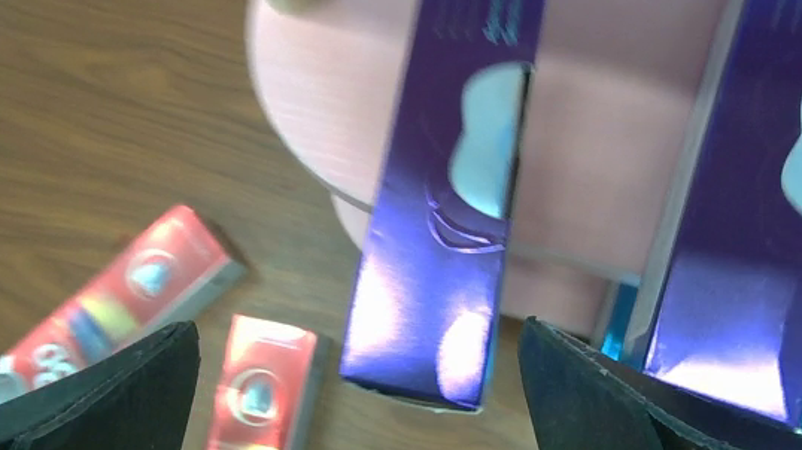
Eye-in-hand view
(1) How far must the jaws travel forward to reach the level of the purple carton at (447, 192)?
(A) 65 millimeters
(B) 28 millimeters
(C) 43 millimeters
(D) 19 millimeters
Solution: C
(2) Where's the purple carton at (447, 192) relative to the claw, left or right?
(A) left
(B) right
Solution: B
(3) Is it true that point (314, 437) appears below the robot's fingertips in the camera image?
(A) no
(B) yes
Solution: B
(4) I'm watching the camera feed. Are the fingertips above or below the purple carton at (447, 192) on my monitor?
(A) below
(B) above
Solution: A
